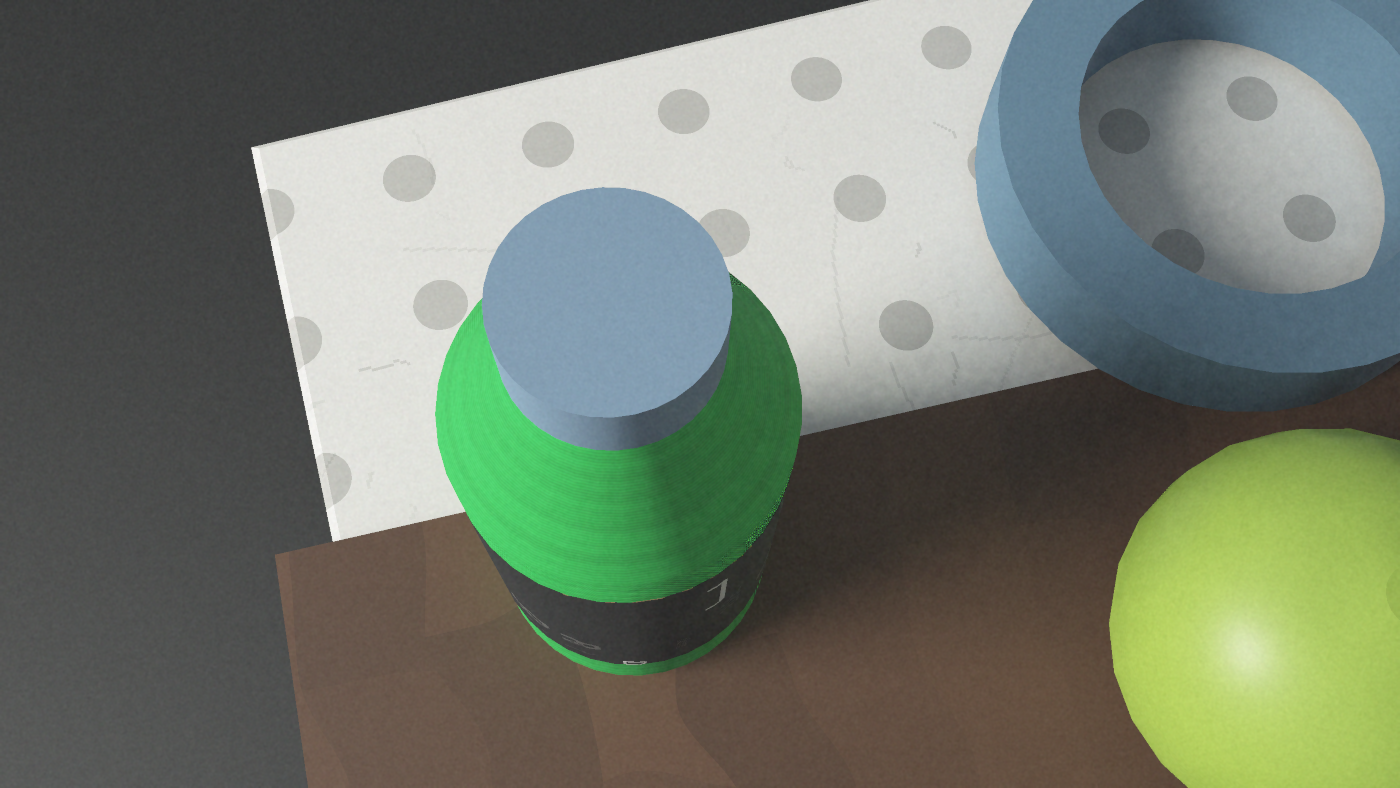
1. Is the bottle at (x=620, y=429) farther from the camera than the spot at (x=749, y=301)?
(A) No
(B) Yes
A
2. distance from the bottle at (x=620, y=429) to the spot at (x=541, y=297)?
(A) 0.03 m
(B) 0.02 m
B
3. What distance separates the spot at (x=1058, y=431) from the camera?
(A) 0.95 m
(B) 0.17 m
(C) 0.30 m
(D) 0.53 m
C
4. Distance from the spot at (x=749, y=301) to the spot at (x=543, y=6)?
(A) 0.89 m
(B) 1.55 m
A
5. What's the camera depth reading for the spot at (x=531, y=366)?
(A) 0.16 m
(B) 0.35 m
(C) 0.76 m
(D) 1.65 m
A
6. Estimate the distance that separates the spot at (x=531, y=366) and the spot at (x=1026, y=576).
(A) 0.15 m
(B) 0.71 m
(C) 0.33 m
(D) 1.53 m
A
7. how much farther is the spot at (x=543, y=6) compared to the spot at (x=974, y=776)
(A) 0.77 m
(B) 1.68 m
A
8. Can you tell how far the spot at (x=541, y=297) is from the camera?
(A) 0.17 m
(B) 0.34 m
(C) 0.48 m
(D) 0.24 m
A
